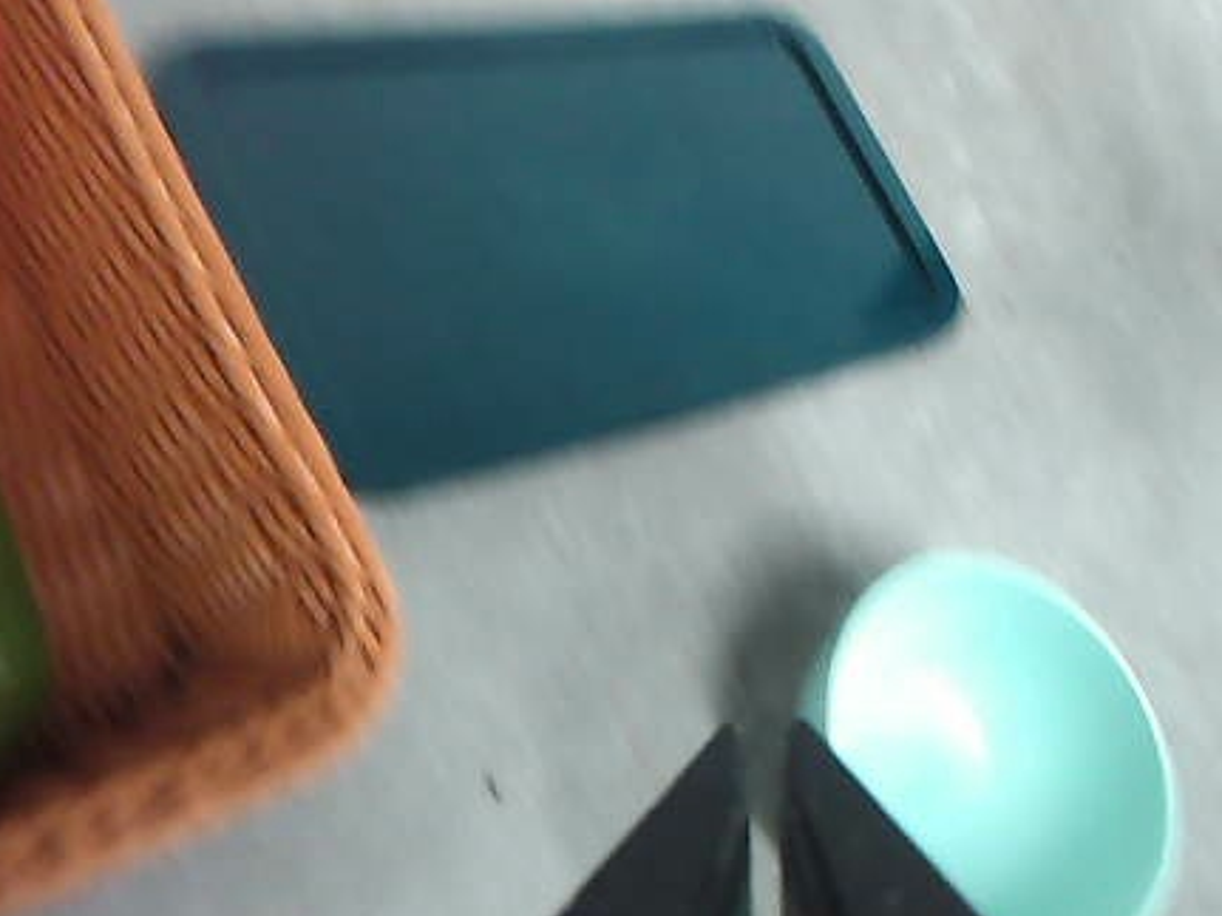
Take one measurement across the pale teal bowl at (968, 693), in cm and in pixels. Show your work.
Physical size ≈ 12.2 cm
Opposite edges: (874, 588), (1163, 908)
Apparent size = √((1163 − 874)² + (908 − 588)²) = 431 px
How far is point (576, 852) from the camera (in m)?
0.344
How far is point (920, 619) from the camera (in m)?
0.402
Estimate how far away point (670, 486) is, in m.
0.410
